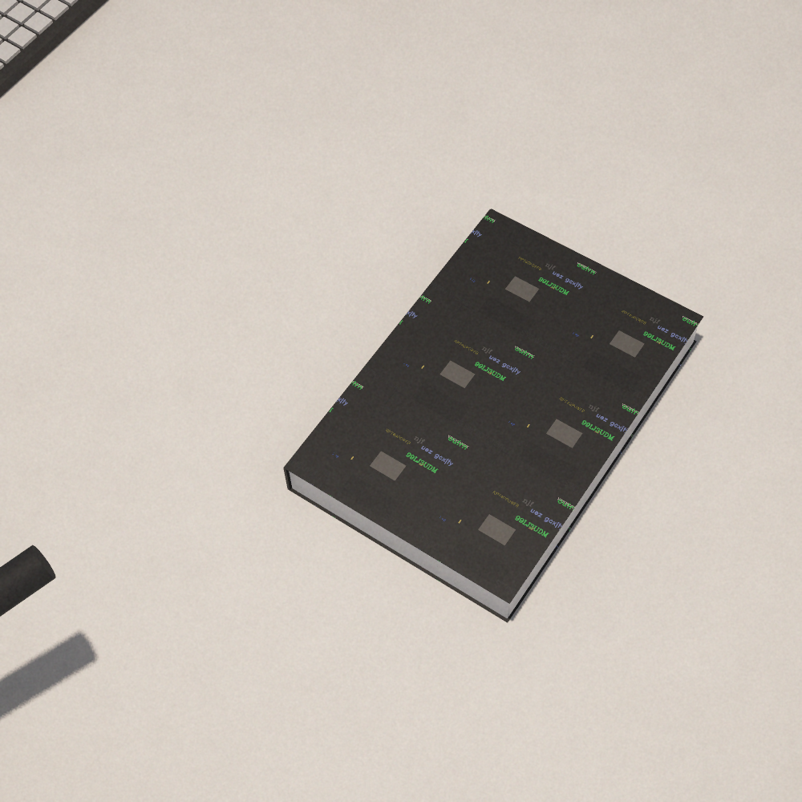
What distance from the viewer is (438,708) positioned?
34.16 inches

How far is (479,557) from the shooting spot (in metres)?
0.883

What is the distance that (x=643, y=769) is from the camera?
846 millimetres

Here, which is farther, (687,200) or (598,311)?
(687,200)

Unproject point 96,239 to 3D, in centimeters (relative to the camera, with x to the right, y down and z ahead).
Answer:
(-22.4, -11.9, 105.4)

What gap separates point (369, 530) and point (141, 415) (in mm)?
182

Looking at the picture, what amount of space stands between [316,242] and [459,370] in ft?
0.554

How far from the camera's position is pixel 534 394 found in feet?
3.088

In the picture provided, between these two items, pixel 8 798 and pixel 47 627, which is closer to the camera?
pixel 8 798

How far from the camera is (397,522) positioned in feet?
2.941

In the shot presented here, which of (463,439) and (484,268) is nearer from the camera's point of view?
(463,439)

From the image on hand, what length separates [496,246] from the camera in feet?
3.291

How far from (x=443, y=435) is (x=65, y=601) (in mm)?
264

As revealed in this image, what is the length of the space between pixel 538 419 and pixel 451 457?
0.064m

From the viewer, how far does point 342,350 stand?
100.0 centimetres

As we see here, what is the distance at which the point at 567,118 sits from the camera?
1.103 metres

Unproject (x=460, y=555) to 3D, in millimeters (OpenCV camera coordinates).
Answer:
(37, 95, 884)
